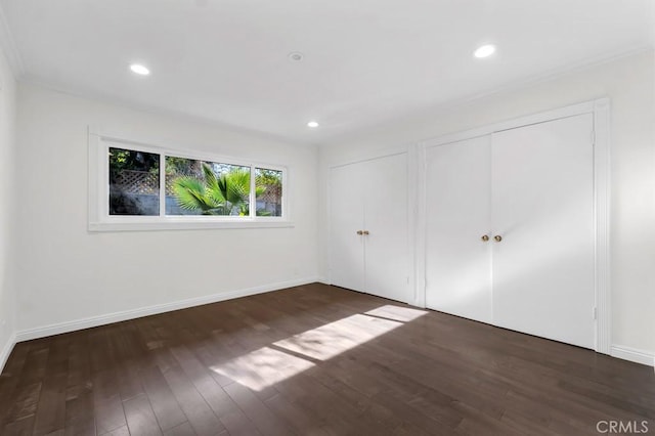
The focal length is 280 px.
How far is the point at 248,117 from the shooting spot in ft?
12.3

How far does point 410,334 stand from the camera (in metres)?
2.88

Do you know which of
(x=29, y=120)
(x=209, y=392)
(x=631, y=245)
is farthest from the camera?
(x=29, y=120)

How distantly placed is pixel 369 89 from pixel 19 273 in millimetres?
3893

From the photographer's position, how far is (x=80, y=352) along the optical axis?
2.50 meters

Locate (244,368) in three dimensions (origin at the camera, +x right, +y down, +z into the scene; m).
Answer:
(-0.66, 1.19, 2.22)

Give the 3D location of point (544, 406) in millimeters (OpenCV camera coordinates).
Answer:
(1348, 1170, 1755)

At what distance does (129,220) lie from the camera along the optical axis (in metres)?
3.41

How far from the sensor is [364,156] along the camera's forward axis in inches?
174

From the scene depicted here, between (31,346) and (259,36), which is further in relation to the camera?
(31,346)

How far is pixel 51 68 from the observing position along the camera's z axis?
253 centimetres

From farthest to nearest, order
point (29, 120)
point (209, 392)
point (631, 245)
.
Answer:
point (29, 120), point (631, 245), point (209, 392)

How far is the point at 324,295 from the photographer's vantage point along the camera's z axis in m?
4.35

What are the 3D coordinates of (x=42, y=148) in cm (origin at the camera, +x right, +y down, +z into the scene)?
(-284, -69, 282)

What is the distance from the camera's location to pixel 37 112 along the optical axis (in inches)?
110

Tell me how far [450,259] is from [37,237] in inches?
174

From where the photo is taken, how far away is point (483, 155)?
3.15 m

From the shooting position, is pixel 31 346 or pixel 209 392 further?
pixel 31 346

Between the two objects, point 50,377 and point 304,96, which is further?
point 304,96

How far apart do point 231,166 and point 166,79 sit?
172 cm

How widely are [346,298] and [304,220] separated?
1.61 m

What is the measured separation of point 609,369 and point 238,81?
3.96 metres

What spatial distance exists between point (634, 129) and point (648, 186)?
1.57 feet
